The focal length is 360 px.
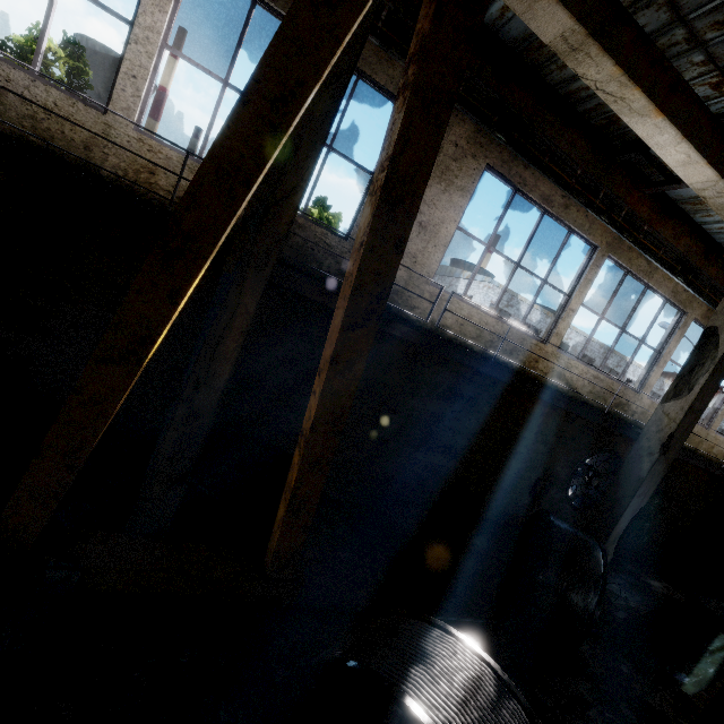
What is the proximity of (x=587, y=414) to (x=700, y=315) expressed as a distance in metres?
7.06

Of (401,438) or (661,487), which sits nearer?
(401,438)

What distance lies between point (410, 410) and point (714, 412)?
37.5 feet

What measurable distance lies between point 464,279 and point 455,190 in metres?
32.3

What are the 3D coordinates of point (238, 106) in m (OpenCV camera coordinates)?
(-0.75, -1.55, 2.20)

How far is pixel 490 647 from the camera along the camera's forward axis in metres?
5.70

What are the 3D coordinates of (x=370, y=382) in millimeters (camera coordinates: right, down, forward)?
(186, 460, 7957)

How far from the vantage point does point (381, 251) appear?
9.16 feet

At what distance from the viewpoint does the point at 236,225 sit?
6.31 m

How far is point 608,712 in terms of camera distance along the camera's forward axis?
5496 millimetres

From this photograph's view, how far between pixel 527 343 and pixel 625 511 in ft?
13.1

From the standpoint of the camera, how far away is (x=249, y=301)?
12.5 ft

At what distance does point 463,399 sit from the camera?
348 inches

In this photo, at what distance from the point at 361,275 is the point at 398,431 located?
6.22 metres

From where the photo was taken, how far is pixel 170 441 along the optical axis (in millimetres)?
3988

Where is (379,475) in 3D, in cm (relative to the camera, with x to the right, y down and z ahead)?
(42, 275, 875)

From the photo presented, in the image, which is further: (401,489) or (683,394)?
(401,489)

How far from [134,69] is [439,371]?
7.51 m

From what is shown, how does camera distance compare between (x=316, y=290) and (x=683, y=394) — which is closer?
(x=316, y=290)

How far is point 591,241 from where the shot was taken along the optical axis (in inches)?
342

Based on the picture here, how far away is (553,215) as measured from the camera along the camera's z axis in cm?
818

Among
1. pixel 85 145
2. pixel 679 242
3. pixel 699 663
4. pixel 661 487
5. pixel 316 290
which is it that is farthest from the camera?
pixel 661 487

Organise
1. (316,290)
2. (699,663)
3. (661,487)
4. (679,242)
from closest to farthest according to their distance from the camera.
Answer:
(316,290)
(699,663)
(679,242)
(661,487)
